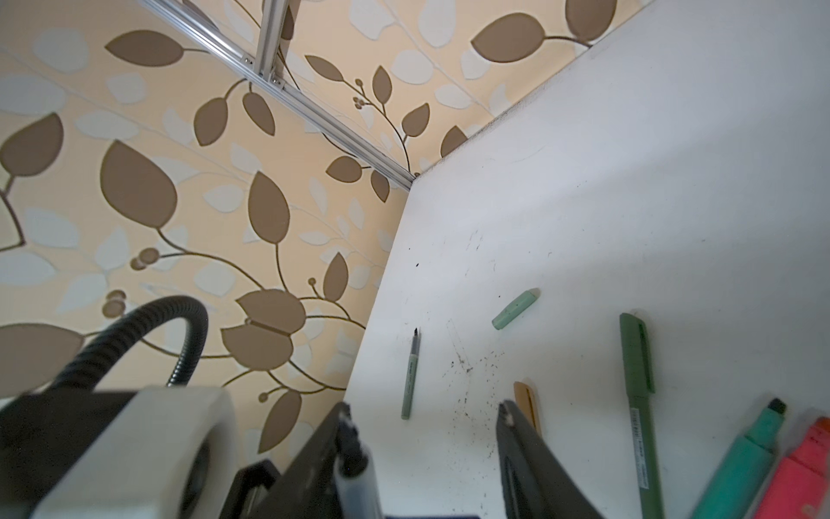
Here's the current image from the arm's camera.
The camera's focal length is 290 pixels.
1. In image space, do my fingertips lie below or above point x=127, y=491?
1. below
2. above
2
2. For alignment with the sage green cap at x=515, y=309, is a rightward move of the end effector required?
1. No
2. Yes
2
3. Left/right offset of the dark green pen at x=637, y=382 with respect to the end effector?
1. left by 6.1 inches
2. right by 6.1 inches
2
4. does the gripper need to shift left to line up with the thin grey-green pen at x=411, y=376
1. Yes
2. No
1
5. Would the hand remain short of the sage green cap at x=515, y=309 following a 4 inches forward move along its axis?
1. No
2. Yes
2
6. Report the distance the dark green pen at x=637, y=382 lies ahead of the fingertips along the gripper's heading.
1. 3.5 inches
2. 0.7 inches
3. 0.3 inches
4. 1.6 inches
1
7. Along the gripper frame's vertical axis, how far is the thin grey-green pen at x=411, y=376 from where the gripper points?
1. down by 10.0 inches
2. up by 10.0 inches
1
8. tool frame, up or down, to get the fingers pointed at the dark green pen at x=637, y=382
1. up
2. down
2
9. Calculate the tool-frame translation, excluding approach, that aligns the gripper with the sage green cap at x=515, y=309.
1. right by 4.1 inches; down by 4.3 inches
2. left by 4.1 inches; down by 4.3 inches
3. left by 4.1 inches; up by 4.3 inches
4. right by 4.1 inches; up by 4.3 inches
1
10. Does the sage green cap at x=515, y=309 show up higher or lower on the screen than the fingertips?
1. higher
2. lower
1
